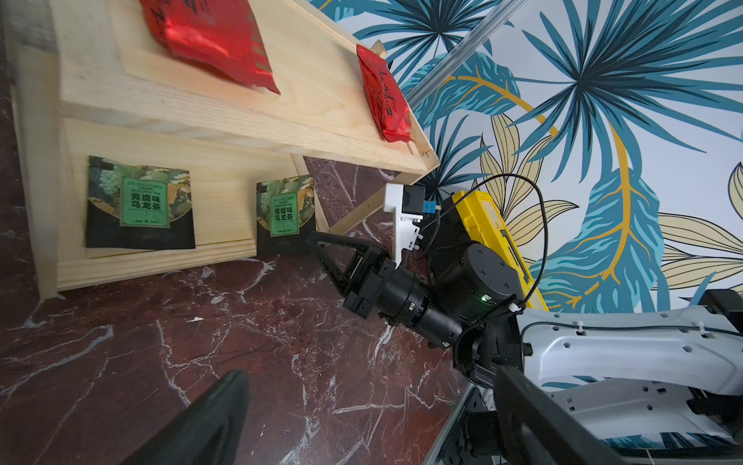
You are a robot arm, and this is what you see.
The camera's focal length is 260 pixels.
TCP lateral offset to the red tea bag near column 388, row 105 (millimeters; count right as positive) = 18
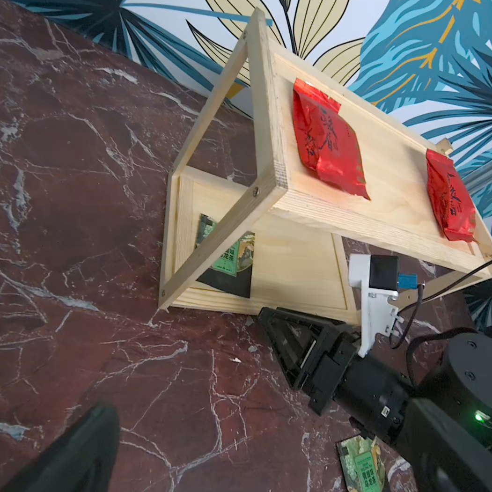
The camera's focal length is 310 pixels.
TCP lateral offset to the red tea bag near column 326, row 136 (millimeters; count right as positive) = 49
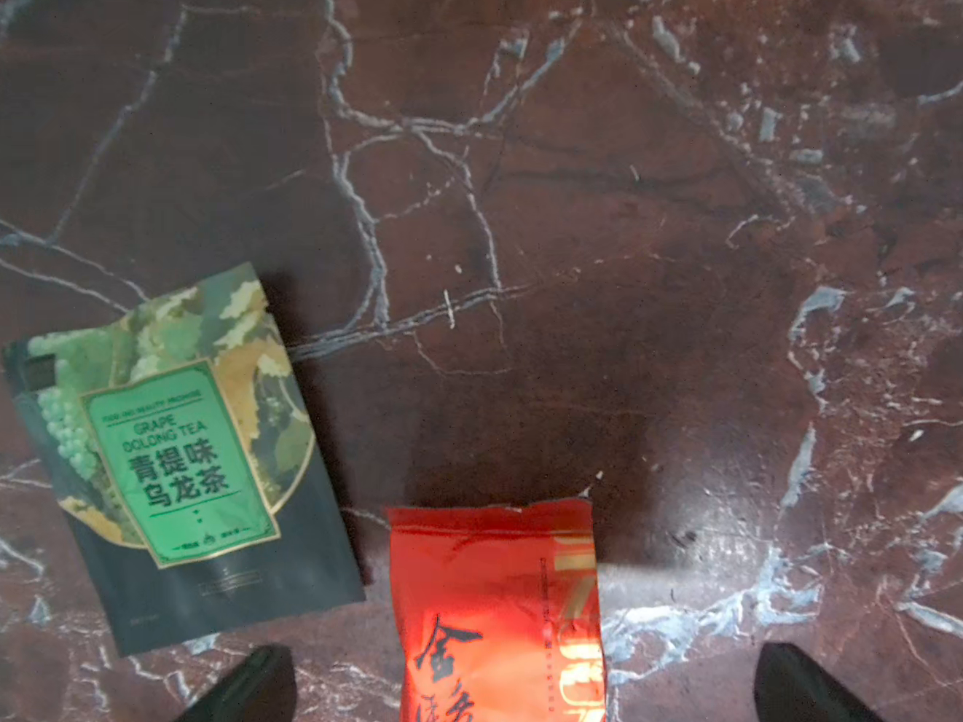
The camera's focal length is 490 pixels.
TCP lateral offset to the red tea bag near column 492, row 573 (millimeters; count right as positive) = -8
